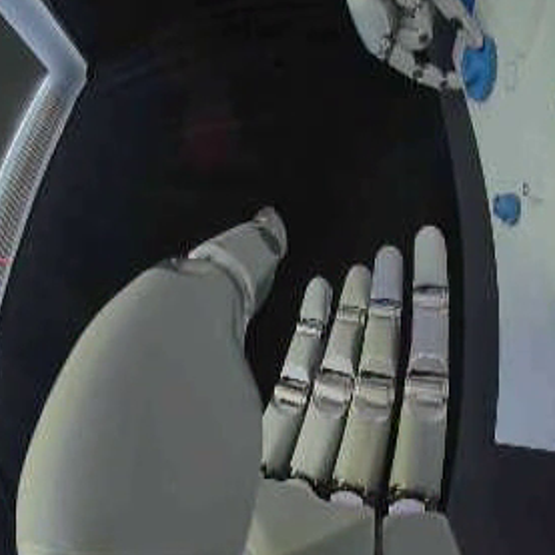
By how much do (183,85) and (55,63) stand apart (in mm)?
1037

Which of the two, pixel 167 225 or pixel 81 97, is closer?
pixel 167 225

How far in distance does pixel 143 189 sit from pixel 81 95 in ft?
3.115

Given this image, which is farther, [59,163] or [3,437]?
[59,163]

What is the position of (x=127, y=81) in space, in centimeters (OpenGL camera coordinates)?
(-63.3, 73.0, -98.6)

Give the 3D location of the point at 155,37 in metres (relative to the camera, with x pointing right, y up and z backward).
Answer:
(-0.544, 0.965, -1.058)

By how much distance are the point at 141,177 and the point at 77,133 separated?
2.017ft

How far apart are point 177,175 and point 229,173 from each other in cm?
16.4

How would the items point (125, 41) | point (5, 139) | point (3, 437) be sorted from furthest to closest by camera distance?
point (125, 41)
point (5, 139)
point (3, 437)

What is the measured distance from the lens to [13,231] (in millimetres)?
836

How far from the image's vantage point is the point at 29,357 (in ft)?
2.111

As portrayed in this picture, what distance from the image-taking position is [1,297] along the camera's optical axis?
30.01 inches

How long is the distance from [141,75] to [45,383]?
1.049m

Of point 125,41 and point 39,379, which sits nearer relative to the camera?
point 39,379

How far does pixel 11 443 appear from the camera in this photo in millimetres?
562

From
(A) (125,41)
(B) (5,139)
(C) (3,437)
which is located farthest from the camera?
(A) (125,41)

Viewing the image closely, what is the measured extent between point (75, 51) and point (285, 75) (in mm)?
1428

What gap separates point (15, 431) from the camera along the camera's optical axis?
0.571 meters

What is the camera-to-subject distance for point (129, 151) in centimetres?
81.0

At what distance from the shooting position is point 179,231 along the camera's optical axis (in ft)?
2.179

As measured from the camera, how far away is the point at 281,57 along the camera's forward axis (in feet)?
2.542

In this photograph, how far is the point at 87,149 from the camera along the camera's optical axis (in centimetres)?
90.0

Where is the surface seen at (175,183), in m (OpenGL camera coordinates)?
(-0.278, 0.216, -0.708)
